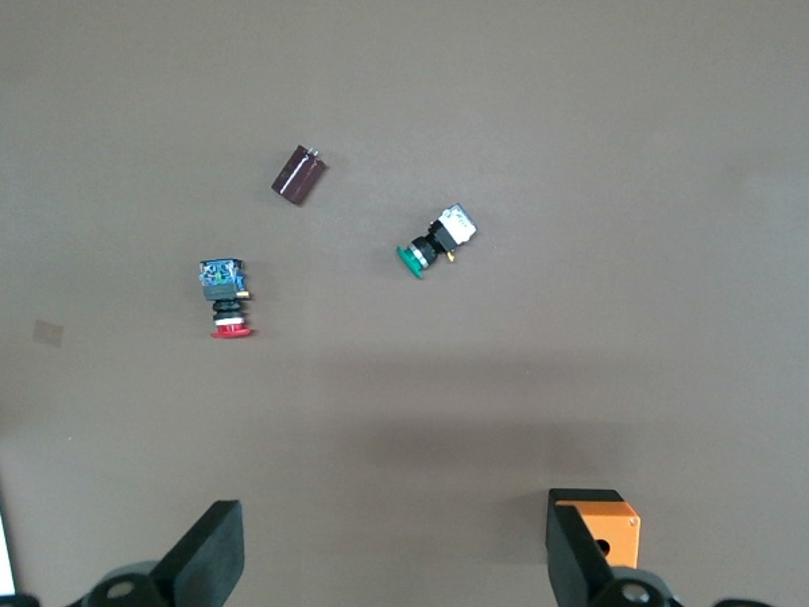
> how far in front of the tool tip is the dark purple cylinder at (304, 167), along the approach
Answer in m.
0.369 m
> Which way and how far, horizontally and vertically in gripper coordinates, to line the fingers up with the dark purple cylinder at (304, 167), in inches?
left by 4.5 in / up by 6.8 in
